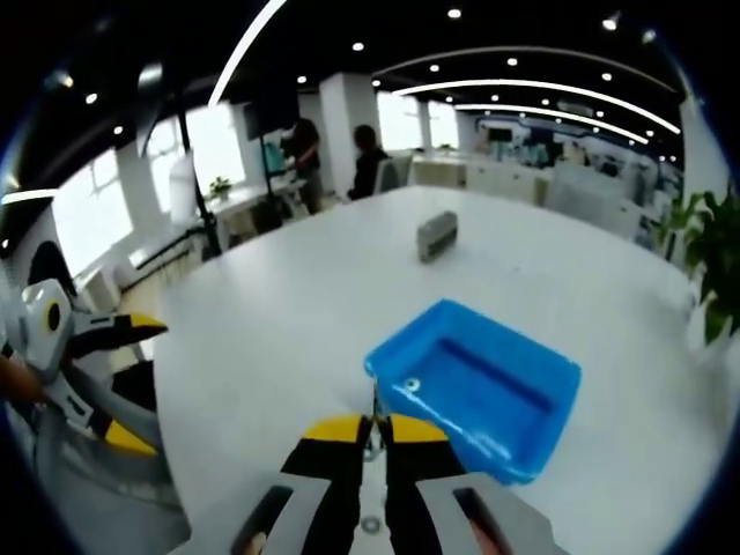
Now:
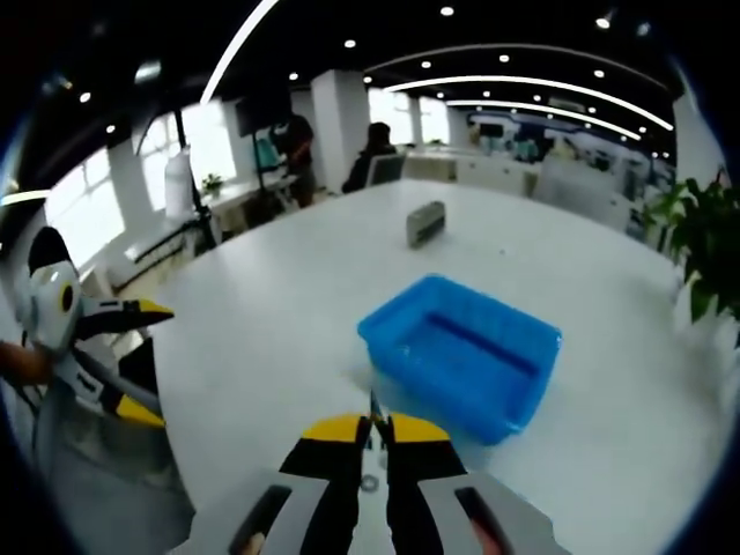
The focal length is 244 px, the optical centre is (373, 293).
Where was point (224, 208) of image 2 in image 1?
[232, 212]
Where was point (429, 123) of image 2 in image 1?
[438, 127]
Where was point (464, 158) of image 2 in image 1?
[473, 164]
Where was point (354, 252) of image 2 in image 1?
[362, 266]
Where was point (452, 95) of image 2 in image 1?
[461, 99]
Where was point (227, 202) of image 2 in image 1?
[235, 206]
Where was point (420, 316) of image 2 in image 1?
[431, 343]
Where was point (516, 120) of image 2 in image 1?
[524, 125]
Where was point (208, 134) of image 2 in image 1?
[217, 137]
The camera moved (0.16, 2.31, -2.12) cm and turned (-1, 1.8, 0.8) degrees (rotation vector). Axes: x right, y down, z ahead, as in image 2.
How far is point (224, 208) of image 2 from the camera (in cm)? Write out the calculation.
In image 1: (232, 212)
Lens distortion: too large to triangulate
Estimated depth ≈ 166.5 cm
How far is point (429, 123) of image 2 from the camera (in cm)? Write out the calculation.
In image 1: (438, 127)
Lens distortion: too large to triangulate
Estimated depth ≈ 491.6 cm
